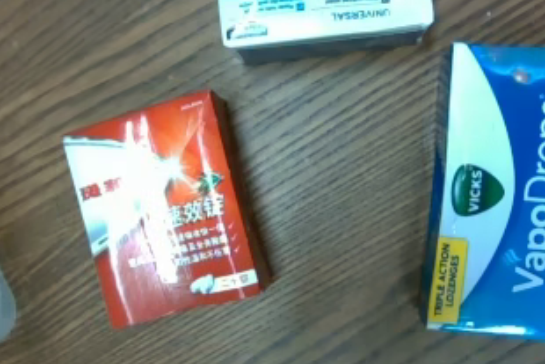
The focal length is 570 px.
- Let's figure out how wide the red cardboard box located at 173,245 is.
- About 6.8 cm
